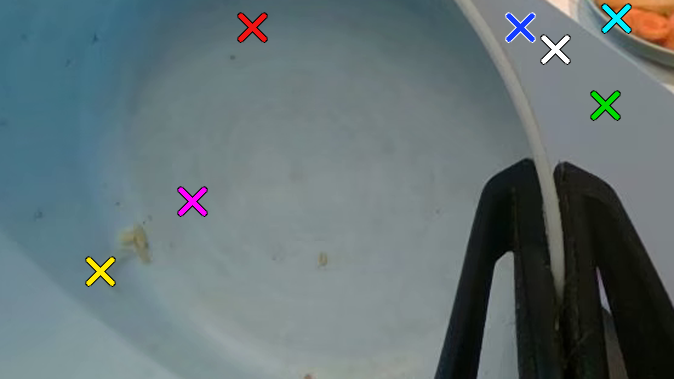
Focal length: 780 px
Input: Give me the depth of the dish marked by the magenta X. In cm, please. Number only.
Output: 18.9
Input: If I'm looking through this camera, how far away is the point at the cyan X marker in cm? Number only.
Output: 60.0
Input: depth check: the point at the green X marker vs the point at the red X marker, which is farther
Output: point at the green X marker
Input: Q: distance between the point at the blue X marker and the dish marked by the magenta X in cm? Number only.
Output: 58.8
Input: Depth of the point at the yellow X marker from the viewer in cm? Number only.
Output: 18.7
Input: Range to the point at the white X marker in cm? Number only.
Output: 68.0
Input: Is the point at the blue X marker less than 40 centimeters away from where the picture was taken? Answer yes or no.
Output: no
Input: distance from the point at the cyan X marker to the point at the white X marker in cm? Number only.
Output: 8.5
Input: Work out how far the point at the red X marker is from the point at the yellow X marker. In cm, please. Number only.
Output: 6.5
